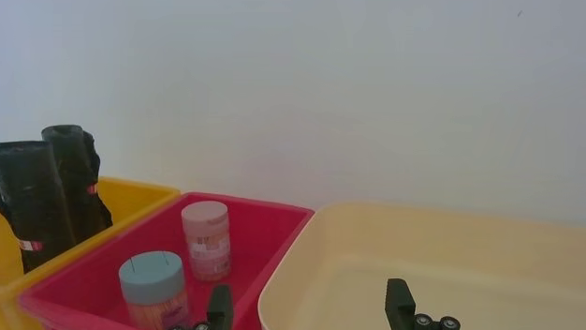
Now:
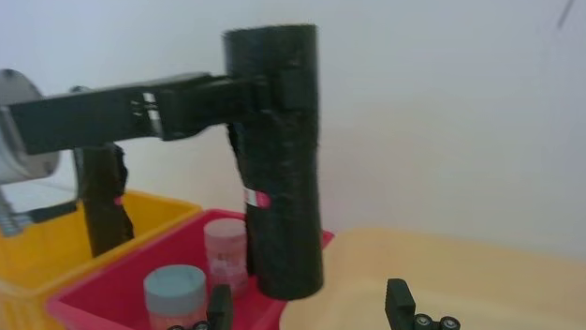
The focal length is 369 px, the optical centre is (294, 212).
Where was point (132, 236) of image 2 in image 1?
[110, 225]
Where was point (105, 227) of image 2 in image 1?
[79, 217]
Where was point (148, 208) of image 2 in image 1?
[124, 195]
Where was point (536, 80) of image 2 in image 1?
[509, 44]
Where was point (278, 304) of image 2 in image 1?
[258, 283]
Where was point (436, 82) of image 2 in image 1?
[410, 51]
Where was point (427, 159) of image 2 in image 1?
[403, 131]
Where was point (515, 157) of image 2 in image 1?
[490, 124]
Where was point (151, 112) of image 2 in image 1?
moved
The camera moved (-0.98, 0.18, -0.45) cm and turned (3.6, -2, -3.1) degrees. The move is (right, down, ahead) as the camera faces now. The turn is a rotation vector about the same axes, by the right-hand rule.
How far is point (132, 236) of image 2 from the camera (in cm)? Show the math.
Match in image 1: (110, 225)
Lens distortion: small
With the camera's turn undone = (110, 225) rotated by (-3.6, 2, 3.1) degrees = (124, 238)
Parallax in x = 124 - 132 = -8 px, too small to triangulate
Estimated depth ≈ 49.8 cm
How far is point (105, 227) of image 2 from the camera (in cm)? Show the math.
Match in image 1: (79, 217)
Lens distortion: small
With the camera's turn undone = (79, 217) rotated by (-3.6, 2, 3.1) degrees = (95, 229)
Parallax in x = 95 - 105 = -10 px
Pixels from centre = 95 - 294 = -199 px
Depth = (focal length × move right - pixels from centre × move ahead) / parallax = (369 × (-0.98) - (-199) × (-0.45)) / (-10) = (-361.62 - 89.55) / (-10) = -451.17 / (-10) = 45.1 cm
